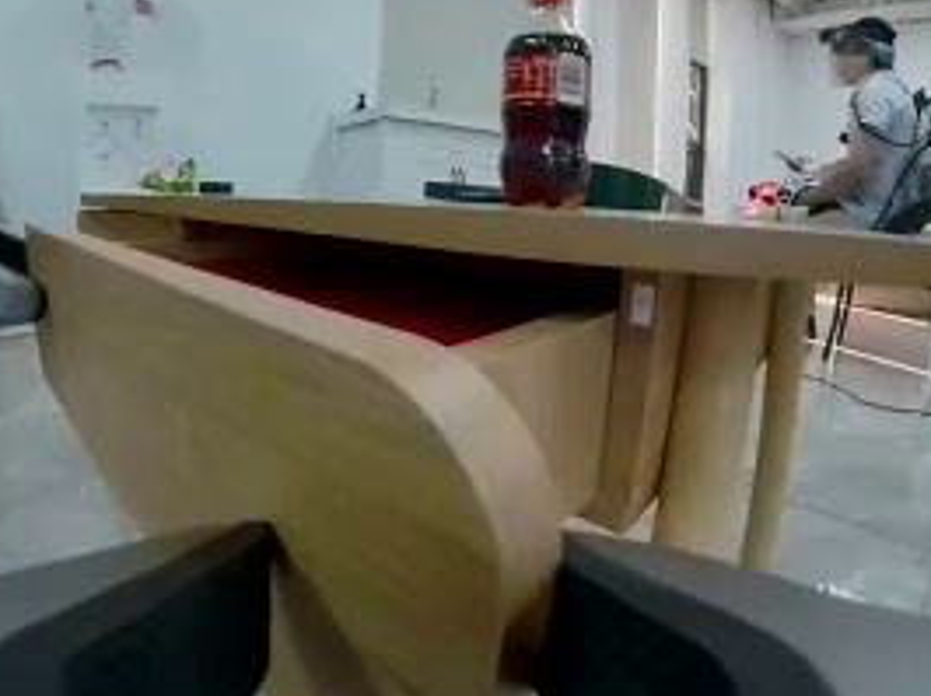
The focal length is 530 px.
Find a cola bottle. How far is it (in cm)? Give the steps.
Location: (544, 64)
Endpoints: (504, 89), (588, 92)
Span in the image = √((588 − 504)² + (92 − 89)²) = 84 px
Real span ≈ 5.5 cm
Depth = focal length × real span / span in the image = 530 × 5.5 / 84 = 34.7 cm
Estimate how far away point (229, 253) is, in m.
0.42
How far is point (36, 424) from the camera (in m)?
0.92
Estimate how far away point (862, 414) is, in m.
1.07
